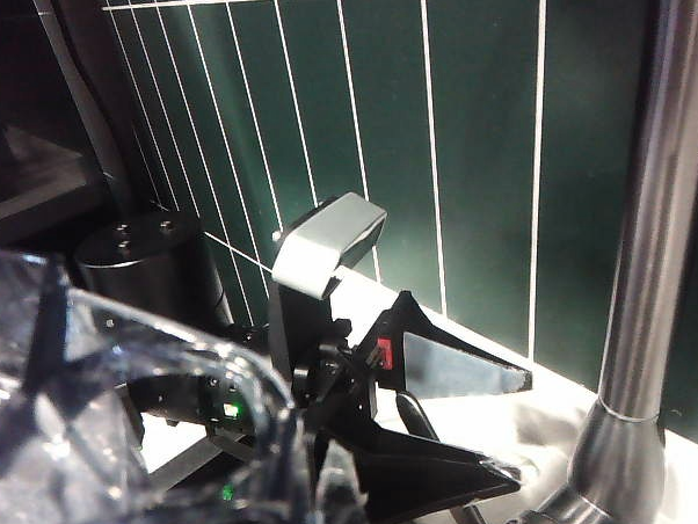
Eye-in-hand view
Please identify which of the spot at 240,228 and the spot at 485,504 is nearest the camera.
The spot at 485,504.
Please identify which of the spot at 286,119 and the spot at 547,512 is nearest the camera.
The spot at 547,512.
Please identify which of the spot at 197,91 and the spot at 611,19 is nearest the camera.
The spot at 611,19.
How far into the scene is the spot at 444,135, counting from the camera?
34.3 cm.
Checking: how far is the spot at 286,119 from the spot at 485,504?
35.3 cm.
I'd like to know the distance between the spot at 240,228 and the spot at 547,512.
51.8 cm.
